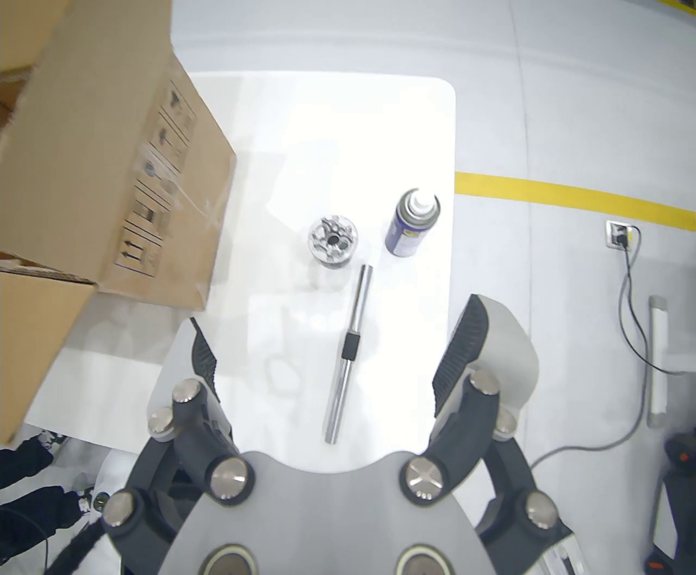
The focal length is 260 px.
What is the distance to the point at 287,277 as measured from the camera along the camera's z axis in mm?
362

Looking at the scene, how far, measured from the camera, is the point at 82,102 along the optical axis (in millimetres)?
153

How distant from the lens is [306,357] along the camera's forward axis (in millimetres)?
345

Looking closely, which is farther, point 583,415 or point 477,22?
point 477,22

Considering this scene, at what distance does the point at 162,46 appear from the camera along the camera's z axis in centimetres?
20.9

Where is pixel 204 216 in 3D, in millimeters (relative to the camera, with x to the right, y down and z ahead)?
(-170, -94, 330)

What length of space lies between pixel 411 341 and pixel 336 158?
0.924 ft

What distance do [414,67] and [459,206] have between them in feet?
2.377

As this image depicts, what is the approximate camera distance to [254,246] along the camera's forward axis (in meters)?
0.371

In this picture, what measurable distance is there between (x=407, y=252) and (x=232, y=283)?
0.240m

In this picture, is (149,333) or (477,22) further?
(477,22)

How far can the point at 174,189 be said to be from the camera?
0.886ft

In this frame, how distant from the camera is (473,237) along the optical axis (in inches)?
38.71

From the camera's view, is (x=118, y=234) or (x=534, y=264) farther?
(x=534, y=264)

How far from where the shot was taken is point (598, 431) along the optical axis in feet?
2.728

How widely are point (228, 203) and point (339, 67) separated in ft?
3.962

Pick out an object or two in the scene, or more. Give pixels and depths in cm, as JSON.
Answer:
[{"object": "round fitting", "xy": [331, 240], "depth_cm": 31.0}, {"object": "table", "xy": [337, 136], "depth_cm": 38.9}, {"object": "spray can", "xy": [408, 234], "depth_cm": 28.5}, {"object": "rod", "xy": [359, 307], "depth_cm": 34.7}]

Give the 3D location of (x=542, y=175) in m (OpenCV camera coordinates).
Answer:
(0.850, -0.485, 1.030)
